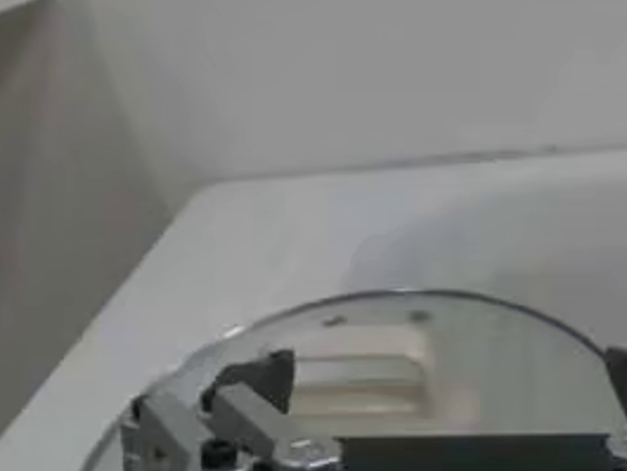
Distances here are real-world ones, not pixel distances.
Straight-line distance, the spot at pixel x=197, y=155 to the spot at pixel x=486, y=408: 0.436 metres.
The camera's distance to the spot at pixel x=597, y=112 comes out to 0.652 metres.
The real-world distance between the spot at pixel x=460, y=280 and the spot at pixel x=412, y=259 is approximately 0.048 metres.
